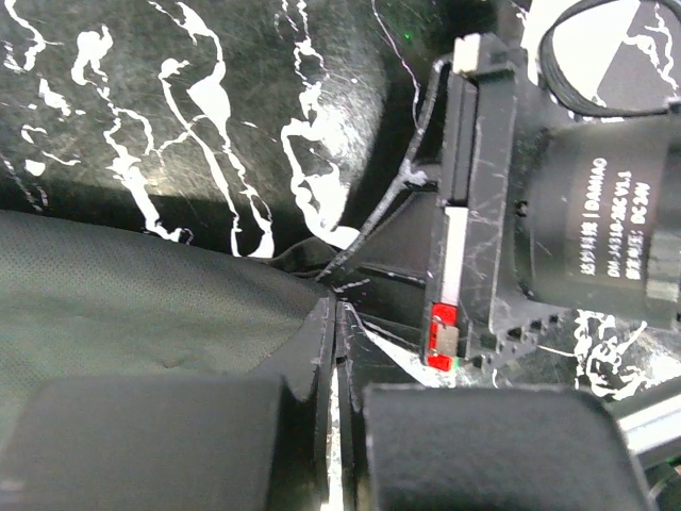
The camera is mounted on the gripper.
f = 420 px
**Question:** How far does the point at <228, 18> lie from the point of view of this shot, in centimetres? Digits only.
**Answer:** 16.7

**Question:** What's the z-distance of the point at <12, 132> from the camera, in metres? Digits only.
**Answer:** 0.169

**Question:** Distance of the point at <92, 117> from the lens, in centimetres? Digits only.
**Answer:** 17.2

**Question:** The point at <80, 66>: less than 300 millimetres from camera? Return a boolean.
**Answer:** True

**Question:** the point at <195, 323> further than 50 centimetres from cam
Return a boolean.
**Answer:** False

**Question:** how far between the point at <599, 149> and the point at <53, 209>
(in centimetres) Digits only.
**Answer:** 20.8

